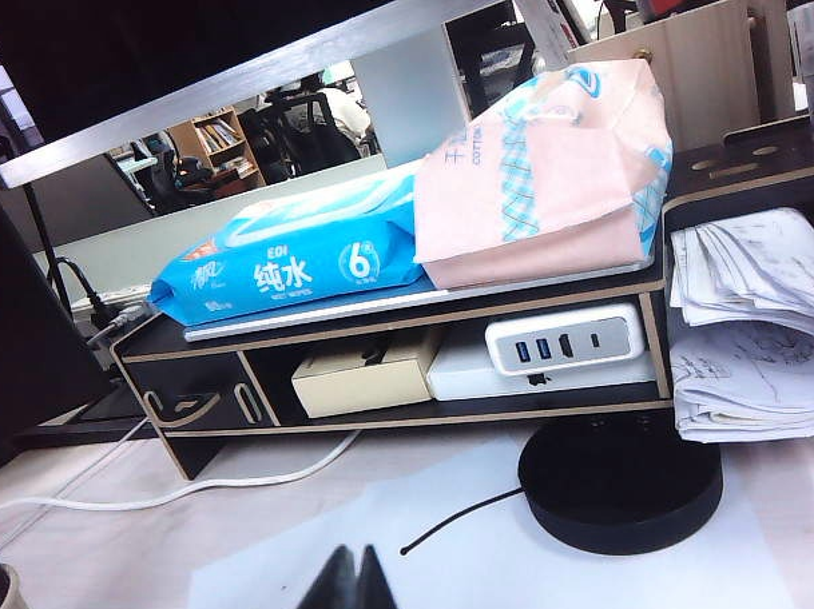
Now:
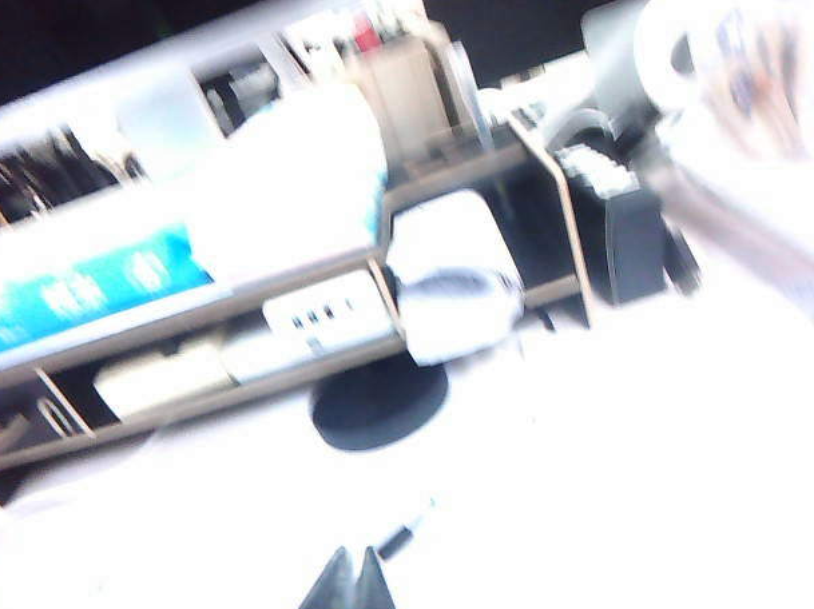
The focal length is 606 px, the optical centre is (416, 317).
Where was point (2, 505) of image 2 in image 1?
[191, 480]
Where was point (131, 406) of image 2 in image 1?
[323, 408]
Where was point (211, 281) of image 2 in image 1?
[429, 281]
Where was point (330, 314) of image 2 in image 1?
[568, 348]
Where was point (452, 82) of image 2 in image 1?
[778, 59]
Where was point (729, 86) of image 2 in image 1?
out of view
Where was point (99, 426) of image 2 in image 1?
[288, 422]
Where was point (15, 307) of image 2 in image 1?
[226, 281]
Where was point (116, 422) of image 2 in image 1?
[306, 421]
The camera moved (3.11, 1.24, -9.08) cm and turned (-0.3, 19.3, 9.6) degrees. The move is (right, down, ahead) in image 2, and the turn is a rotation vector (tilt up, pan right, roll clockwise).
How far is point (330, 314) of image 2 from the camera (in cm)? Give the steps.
Match in image 1: (568, 348)
Lens distortion: small
Without the rotation = (568, 348) rotated by (0.3, -19.3, -9.6) degrees = (364, 336)
Parallax in x = 364 - 330 = 34 px
Pixels from centre = 364 - 416 = -52 px
Depth = (focal length · move right - pixels from centre · move ahead) / parallax = (606 · 3.11 - (-52) · (-9.08)) / 34 = (1884.66 - 472.16) / 34 = 1412.5 / 34 = 41.5 cm
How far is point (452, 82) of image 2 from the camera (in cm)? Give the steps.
Match in image 1: (778, 59)
Lens distortion: small
Without the rotation = (778, 59) rotated by (0.3, -19.3, -9.6) degrees = (500, 50)
Parallax in x = 500 - 452 = 48 px
Pixels from centre = 500 - 416 = 84 px
Depth = (focal length · move right - pixels from centre · move ahead) / parallax = (606 · 3.11 - 84 · (-9.08)) / 48 = (1884.66 - (-762.72)) / 48 = 2647.38 / 48 = 55.2 cm
